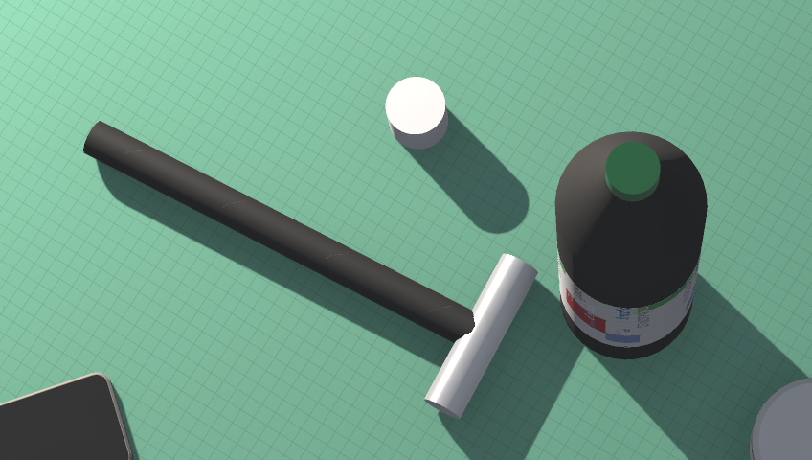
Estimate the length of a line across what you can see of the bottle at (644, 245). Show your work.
Actual size ≈ 8.5 cm
Edge pixels: (557, 245), (701, 245)
Size in the image = 701 − 557 = 144 px
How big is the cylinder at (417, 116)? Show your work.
Actual size ≈ 5.0 cm
Edge pixels: (408, 77), (426, 148)
Size in the image = √((426 − 408)² + (148 − 77)²) = 73 px
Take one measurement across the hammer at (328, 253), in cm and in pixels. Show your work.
Actual size ≈ 31.1 cm
Edge pixels: (93, 127), (498, 344)
Size in the image = √((498 − 93)² + (344 − 127)²) = 459 px
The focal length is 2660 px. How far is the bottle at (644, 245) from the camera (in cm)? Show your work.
Distance from the camera = focal length × actual size ÷ size in the image = 2660 × 8.5 ÷ 144 = 157.0 cm
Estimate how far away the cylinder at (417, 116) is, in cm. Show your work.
Distance from the camera = focal length × actual size ÷ size in the image = 2660 × 5.0 ÷ 73 = 182.2 cm
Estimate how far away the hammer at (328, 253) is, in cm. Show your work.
Distance from the camera = focal length × actual size ÷ size in the image = 2660 × 31.1 ÷ 459 = 180.2 cm
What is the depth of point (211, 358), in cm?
177.1
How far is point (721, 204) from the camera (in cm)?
177.3
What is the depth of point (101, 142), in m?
1.79
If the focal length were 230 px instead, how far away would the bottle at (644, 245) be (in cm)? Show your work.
Distance from the camera = focal length × actual size ÷ size in the image = 230 × 8.5 ÷ 144 = 13.6 cm
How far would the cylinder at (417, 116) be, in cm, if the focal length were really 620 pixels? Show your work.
Distance from the camera = focal length × actual size ÷ size in the image = 620 × 5.0 ÷ 73 = 42.5 cm
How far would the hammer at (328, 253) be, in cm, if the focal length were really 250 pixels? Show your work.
Distance from the camera = focal length × actual size ÷ size in the image = 250 × 31.1 ÷ 459 = 16.9 cm
